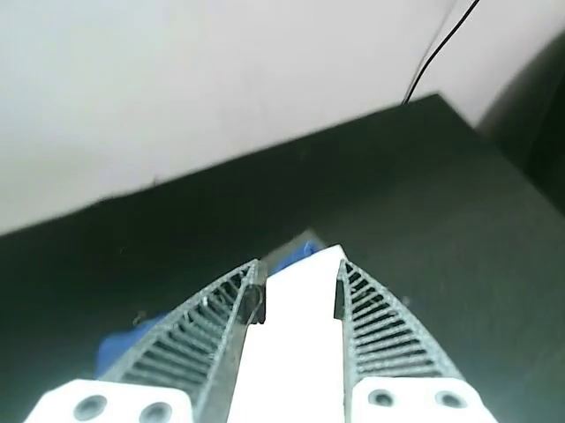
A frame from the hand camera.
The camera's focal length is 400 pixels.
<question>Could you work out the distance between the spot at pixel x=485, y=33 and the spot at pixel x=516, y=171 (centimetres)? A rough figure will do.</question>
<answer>~17 cm.</answer>
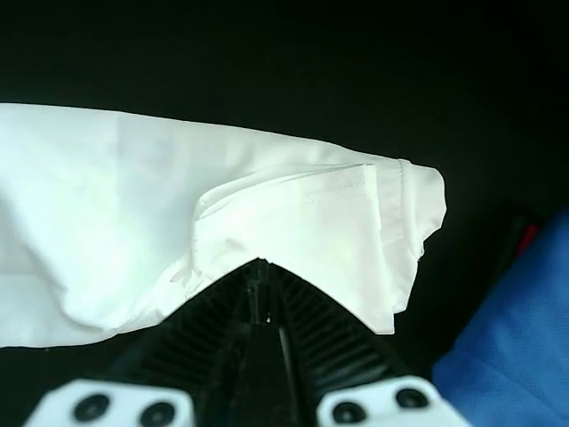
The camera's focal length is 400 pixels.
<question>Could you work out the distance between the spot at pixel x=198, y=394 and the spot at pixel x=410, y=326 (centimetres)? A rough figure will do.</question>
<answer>~23 cm.</answer>
